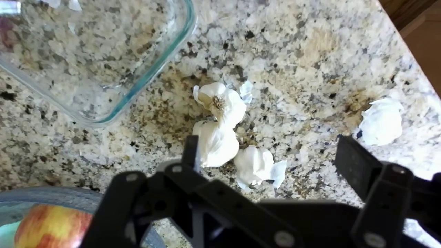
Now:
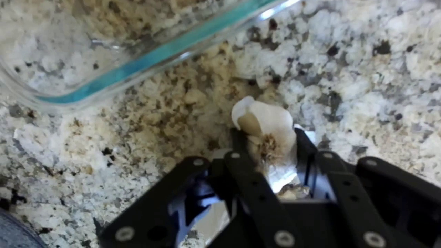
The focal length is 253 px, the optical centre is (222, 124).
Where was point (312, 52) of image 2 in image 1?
[215, 50]
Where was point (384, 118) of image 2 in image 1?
[268, 69]
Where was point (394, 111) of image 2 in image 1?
[271, 63]
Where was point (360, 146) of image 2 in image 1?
[264, 88]
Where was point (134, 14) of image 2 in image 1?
[118, 66]
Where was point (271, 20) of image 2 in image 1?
[188, 42]
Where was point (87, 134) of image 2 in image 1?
[118, 138]
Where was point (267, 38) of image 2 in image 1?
[190, 52]
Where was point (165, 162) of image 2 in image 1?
[166, 137]
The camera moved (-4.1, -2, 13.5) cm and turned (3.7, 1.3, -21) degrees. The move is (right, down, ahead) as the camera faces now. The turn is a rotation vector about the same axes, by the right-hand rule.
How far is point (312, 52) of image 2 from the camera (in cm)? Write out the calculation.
Match in image 1: (215, 50)
Lens distortion: small
Without the rotation = (215, 50) rotated by (-3.7, -1.3, 21) degrees = (233, 68)
Parallax in x = 233 - 312 = -79 px
Pixels from centre = 233 - 222 = 11 px
Depth = (focal length × move right - pixels from centre × move ahead) / parallax = (253 × (-4.1) - 11 × 13.5) / (-79) = (-1037.3 - 148.5) / (-79) = -1185.8 / (-79) = 15.0 cm
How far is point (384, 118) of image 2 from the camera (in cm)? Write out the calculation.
Match in image 1: (268, 69)
Lens distortion: small
Without the rotation = (268, 69) rotated by (-3.7, -1.3, 21) degrees = (275, 104)
Parallax in x = 275 - 384 = -109 px
Pixels from centre = 275 - 222 = 53 px
Depth = (focal length × move right - pixels from centre × move ahead) / parallax = (253 × (-4.1) - 53 × 13.5) / (-109) = (-1037.3 - 715.5) / (-109) = -1752.8 / (-109) = 16.1 cm
